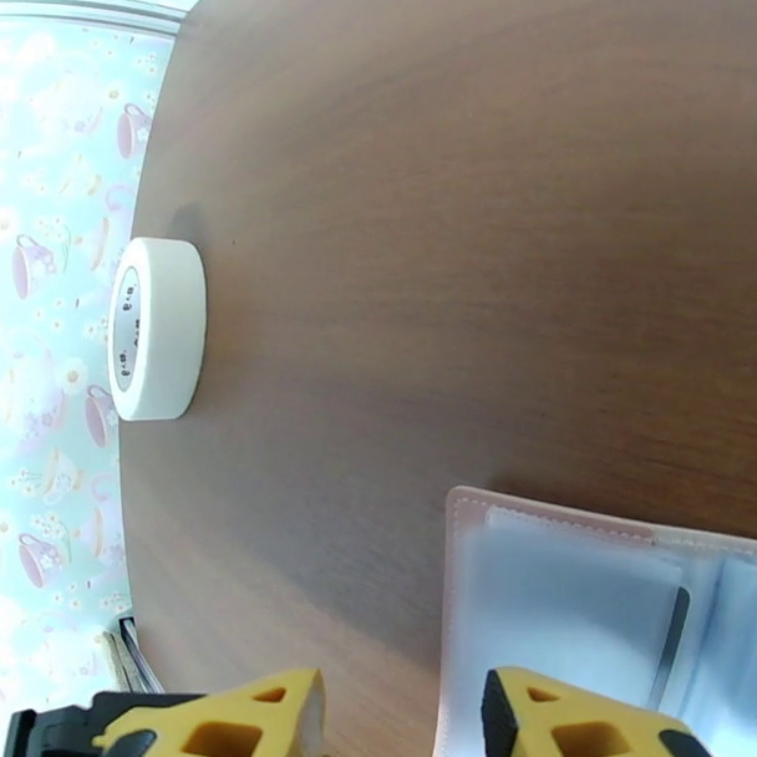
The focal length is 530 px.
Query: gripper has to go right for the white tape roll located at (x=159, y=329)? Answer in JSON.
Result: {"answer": false}
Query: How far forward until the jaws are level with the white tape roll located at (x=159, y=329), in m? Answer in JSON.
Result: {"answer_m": 0.190}
